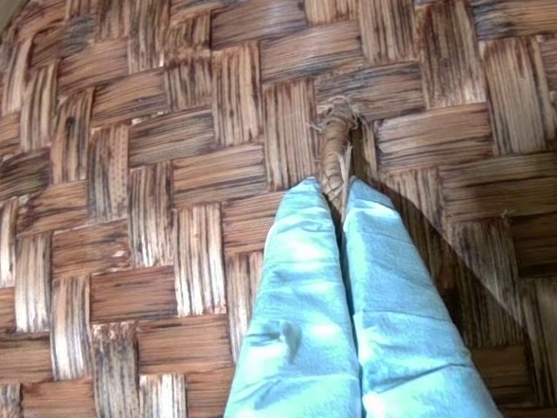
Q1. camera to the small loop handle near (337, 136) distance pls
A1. The small loop handle near (337, 136) appears at a camera distance of 15.6 centimeters.

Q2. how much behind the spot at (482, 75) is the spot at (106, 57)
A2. The difference in camera distance, the spot at (106, 57) minus the spot at (482, 75), is 3.0 centimeters.

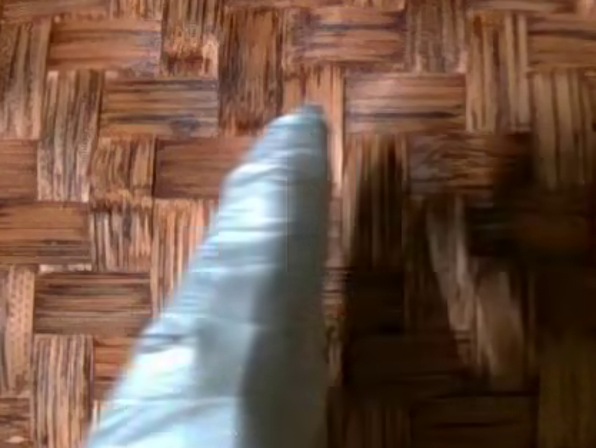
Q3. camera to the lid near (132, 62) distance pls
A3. The lid near (132, 62) appears at a camera distance of 19.2 centimeters.

